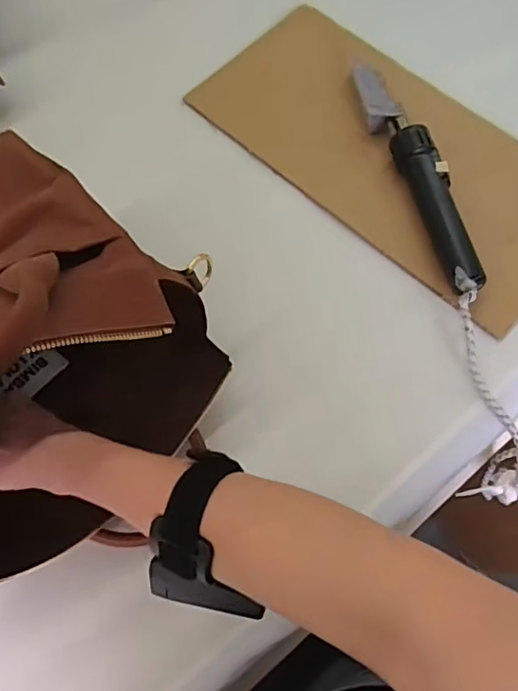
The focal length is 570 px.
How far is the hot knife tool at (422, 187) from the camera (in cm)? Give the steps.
Edge pixels: (365, 66), (481, 288)
Real size parallel to the image plane ≈ 23.1 cm
Size in the image = √((481 − 365)² + (288 − 66)²) = 250 px
Distance from the camera = focal length × real size ÷ size in the image = 570 × 23.1 ÷ 250 = 52.7 cm
